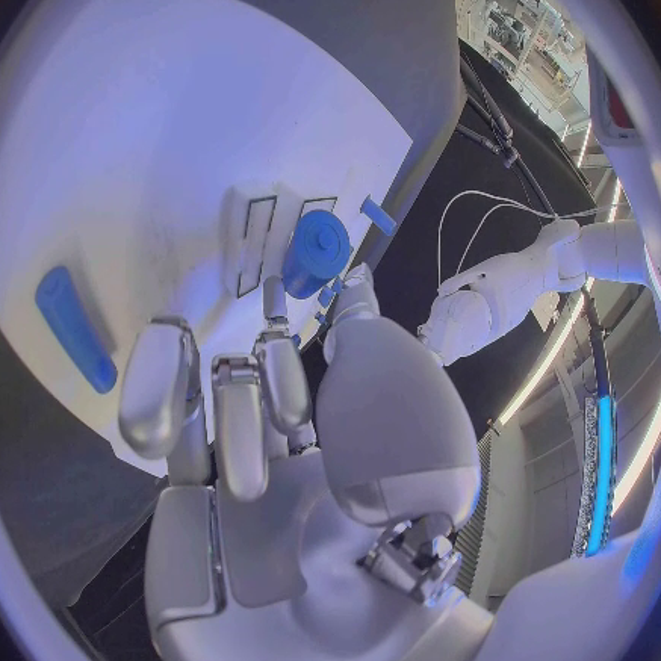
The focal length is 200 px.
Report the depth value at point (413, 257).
689 mm
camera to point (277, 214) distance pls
103 mm
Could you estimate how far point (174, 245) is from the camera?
71 mm
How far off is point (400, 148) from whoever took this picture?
214 mm
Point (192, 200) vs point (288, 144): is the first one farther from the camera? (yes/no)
No
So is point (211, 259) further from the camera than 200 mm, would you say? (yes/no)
No
